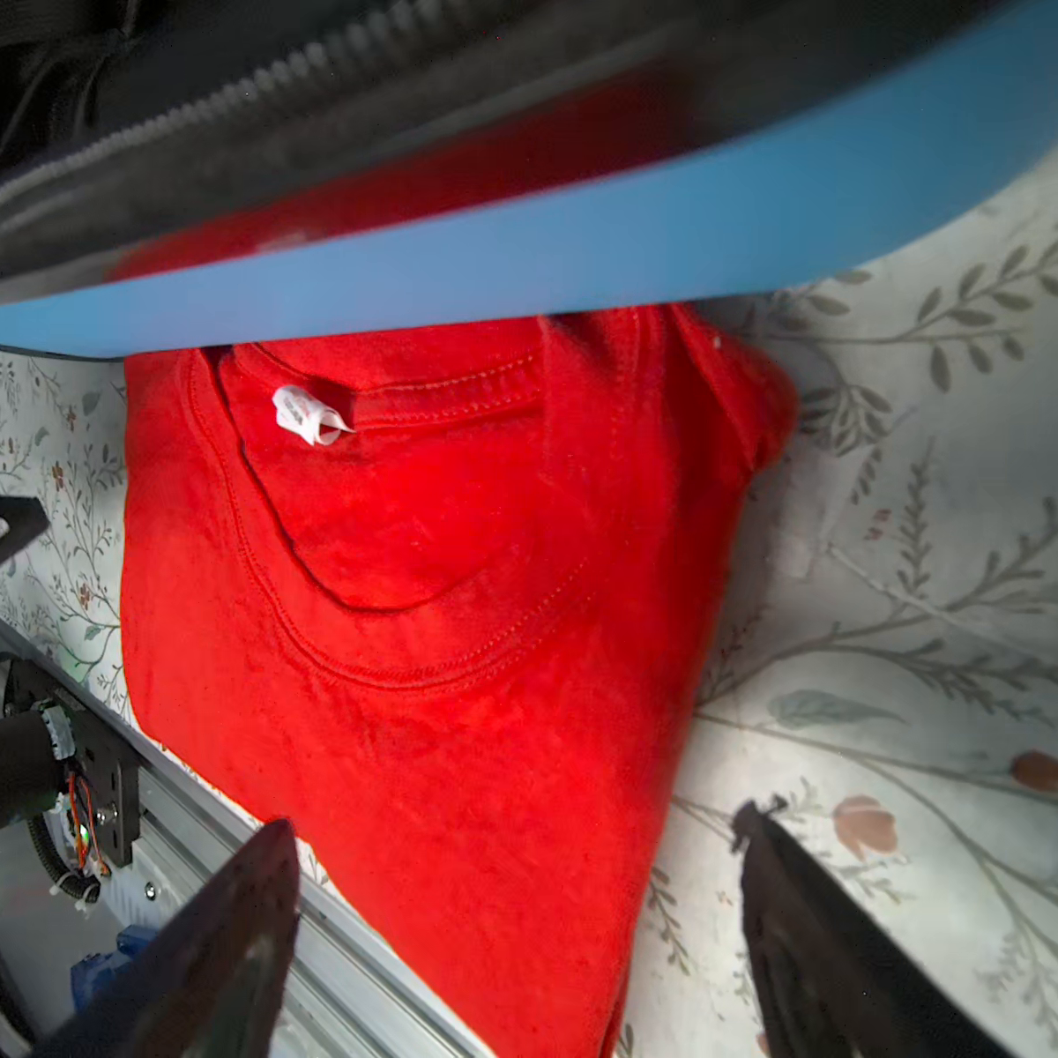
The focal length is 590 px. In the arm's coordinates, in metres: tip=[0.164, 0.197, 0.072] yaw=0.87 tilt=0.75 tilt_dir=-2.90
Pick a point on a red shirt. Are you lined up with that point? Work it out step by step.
Red shirt: at (440, 642)
Where the gripper would land if it went straight down: (628, 762)
Gap right in the image ≈ -0.055 m
Gap up in the image ≈ 0.017 m
Image right, in the arm's axes = (cos(yaw), sin(yaw)) = (cos(0.87), sin(0.87)) = (0.645, 0.764)
Image up, in the arm's axes = (-sin(yaw), cos(yaw)) = (-0.764, 0.645)
Move = gap right · image right + gap up · image up = -0.055 · (0.645, 0.764) + 0.017 · (-0.764, 0.645) = (-0.048, -0.031) m
Goal = tip + move = (0.164, 0.197) + (-0.048, -0.031) = (0.116, 0.166) m
Distance to move = √((-0.048)² + (-0.031)²) = 0.057 m
Lined up (within 0.02 m)? 0.057 ≥ 0.02, so no
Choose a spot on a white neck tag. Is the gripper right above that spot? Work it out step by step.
White neck tag: at (308, 415)
Where the gripper would land if it went straight down: (628, 762)
Gap right in the image ≈ -0.099 m
Gap up in the image ≈ 0.074 m
Image right, in the arm's axes = (cos(yaw), sin(yaw)) = (cos(0.87), sin(0.87)) = (0.645, 0.764)
Image up, in the arm's axes = (-sin(yaw), cos(yaw)) = (-0.764, 0.645)
Move = gap right · image right + gap up · image up = -0.099 · (0.645, 0.764) + 0.074 · (-0.764, 0.645) = (-0.120, -0.028) m
Goal = tip + move = (0.164, 0.197) + (-0.120, -0.028) = (0.044, 0.169) m
Distance to move = √((-0.120)² + (-0.028)²) = 0.123 m
Lined up (within 0.02 m)? 0.123 ≥ 0.02, so no
